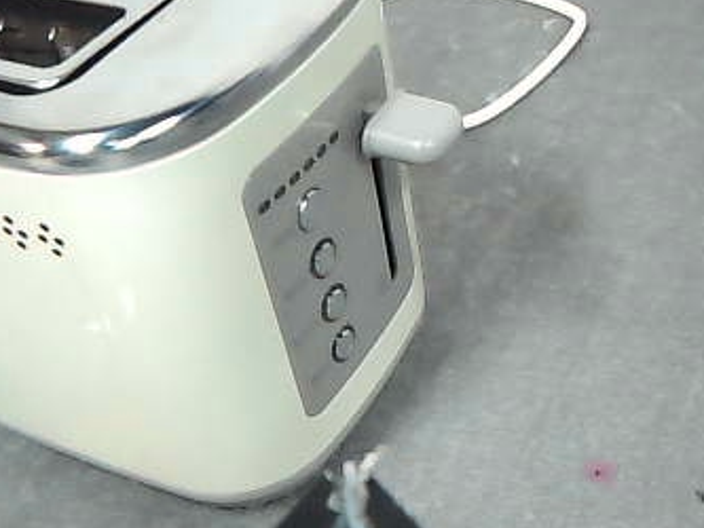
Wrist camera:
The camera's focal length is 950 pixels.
Which is farther out, point [459, 258] or the grey lever button at pixel [411, 127]?
=> point [459, 258]
Which is farther out, point [233, 463] or point [157, 290]?
=> point [233, 463]
Which is farther out, point [182, 191] or point [62, 43]?
=> point [62, 43]
Estimate depth: point [309, 227]. In inches, please. Just the number.
=> 11.9
Looking at this photo, what's the depth of point [216, 30]? In inches, please. Just the number.
=> 10.8
